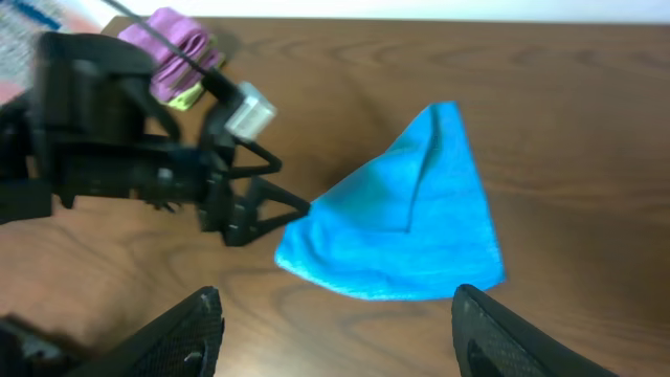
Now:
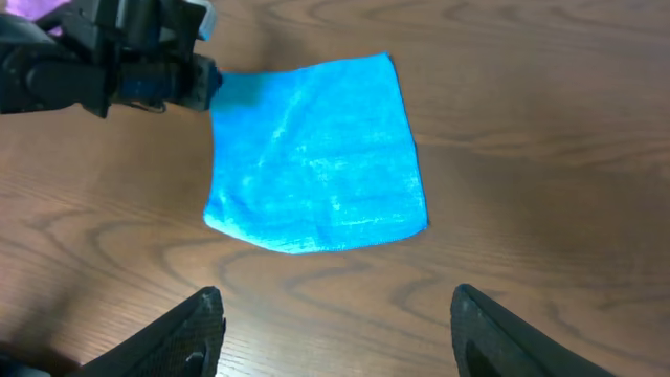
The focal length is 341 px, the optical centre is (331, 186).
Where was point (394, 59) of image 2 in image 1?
[461, 104]
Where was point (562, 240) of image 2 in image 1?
[653, 306]
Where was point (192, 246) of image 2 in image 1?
[254, 275]
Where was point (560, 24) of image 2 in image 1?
[645, 69]
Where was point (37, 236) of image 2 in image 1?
[121, 252]
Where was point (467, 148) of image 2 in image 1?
[537, 196]
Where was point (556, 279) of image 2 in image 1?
[647, 351]
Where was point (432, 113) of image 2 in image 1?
[499, 158]
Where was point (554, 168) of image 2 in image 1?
[640, 223]
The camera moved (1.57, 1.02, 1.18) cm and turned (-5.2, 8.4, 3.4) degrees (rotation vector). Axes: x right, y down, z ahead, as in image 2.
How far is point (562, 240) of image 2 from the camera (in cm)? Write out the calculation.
In image 1: (653, 306)
Lens distortion: small
With the camera's turn undone = (653, 306) rotated by (5.2, -8.4, -3.4) degrees = (568, 246)
Parallax in x = 568 - 562 = 6 px, too small to triangulate
Depth by eye ≈ 40.8 cm
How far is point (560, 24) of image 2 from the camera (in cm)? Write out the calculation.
In image 1: (645, 69)
Lens distortion: small
With the camera's turn undone = (645, 69) rotated by (5.2, -8.4, -3.4) degrees = (565, 33)
Parallax in y = 33 - 24 = 9 px, too small to triangulate
Depth by eye ≈ 52.8 cm
